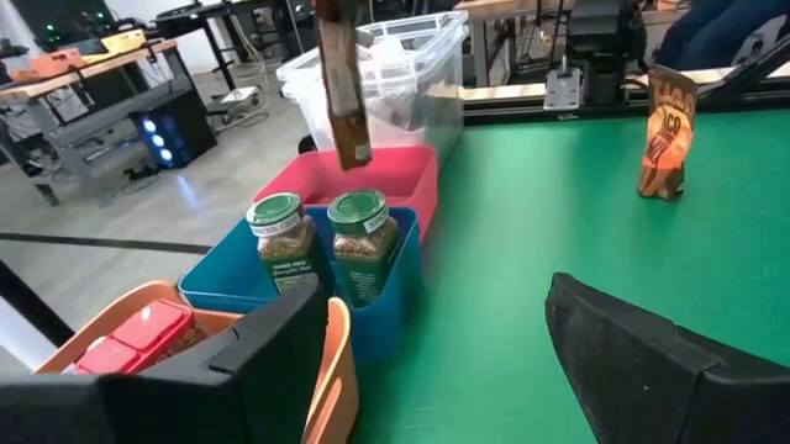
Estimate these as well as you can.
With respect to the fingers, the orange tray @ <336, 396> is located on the left.
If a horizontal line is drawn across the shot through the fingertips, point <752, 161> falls above it.
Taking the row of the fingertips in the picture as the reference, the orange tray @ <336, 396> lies below it.
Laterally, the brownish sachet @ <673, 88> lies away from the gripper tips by 9.5 inches right.
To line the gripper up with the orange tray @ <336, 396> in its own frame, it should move 1.8 inches left and 4.4 inches down.
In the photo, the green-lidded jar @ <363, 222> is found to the left of the gripper.
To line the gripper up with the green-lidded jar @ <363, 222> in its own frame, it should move 1.4 inches left and 1.6 inches down.
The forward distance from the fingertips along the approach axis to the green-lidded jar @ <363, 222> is 6.9 inches.
